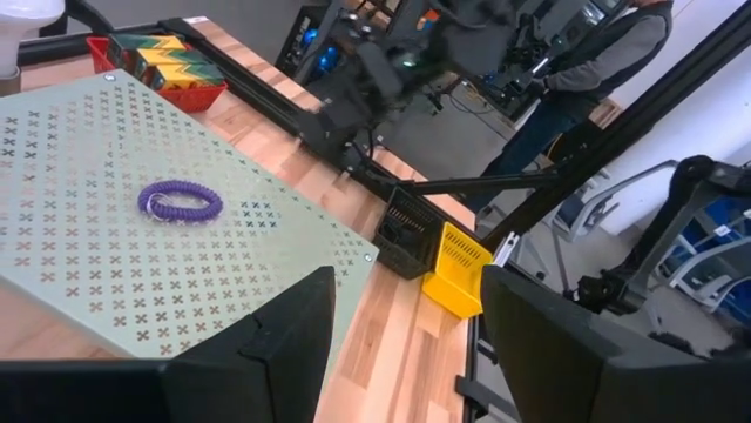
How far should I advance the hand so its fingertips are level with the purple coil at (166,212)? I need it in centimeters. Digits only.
17.2
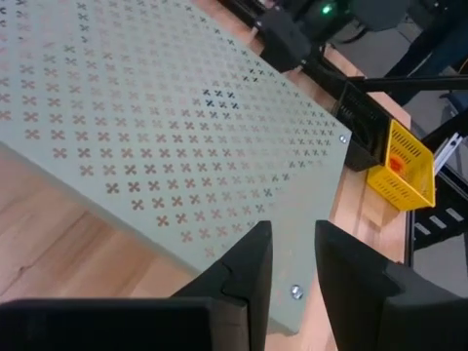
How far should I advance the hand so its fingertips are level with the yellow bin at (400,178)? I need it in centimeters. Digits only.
38.1
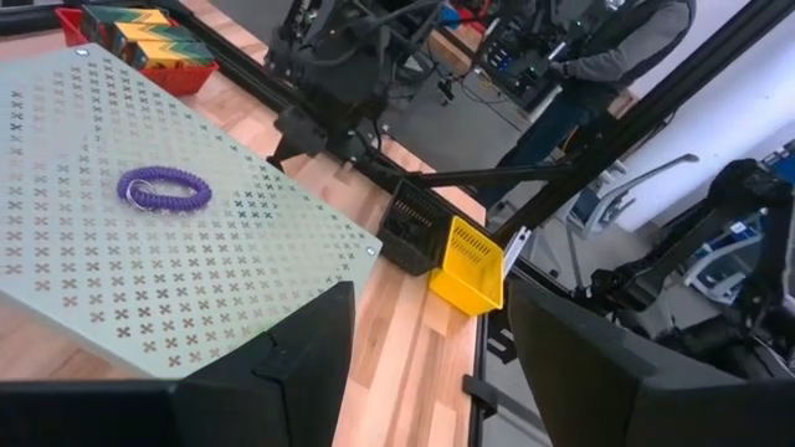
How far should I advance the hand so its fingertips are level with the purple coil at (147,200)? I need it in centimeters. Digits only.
16.9
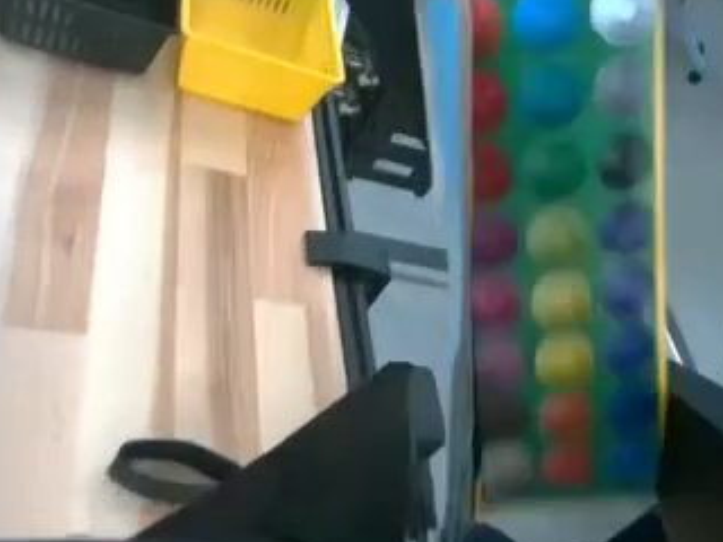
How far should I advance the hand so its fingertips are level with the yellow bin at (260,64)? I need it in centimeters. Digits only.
41.4
